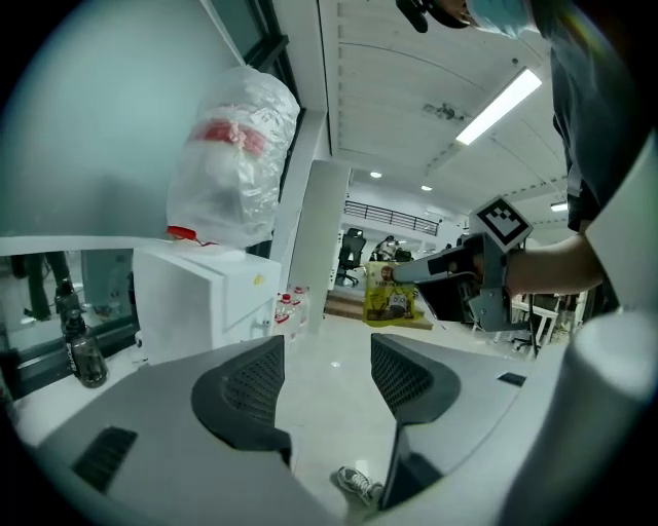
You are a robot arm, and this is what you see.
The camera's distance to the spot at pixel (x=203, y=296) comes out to 0.2 m.
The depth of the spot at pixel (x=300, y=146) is 1.5 m.
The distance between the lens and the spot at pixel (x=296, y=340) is 1.3 m.
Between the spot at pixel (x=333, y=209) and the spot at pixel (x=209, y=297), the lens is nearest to the spot at pixel (x=209, y=297).
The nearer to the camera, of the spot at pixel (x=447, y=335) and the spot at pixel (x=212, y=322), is the spot at pixel (x=212, y=322).
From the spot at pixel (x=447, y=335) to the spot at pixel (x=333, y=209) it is 2.8 m.
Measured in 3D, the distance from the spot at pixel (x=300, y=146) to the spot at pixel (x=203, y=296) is 1.9 m.
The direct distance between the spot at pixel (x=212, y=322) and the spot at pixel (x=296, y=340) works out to 1.2 m.
